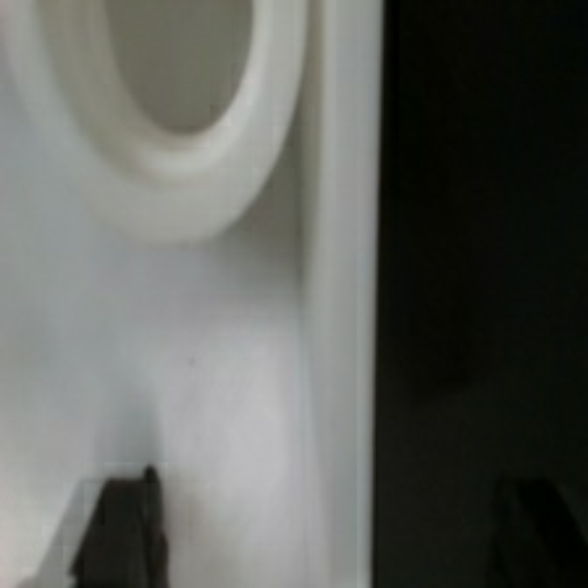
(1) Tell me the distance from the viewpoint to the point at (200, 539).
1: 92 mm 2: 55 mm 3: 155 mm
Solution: 1
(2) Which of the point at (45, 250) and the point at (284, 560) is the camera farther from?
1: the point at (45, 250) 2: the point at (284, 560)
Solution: 2
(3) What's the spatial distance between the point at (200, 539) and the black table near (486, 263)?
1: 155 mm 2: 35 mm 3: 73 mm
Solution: 3
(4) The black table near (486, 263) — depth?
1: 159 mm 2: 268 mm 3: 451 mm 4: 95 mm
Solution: 4
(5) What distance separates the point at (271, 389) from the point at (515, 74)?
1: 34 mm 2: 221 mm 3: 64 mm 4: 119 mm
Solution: 3
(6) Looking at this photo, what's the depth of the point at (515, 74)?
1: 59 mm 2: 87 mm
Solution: 2
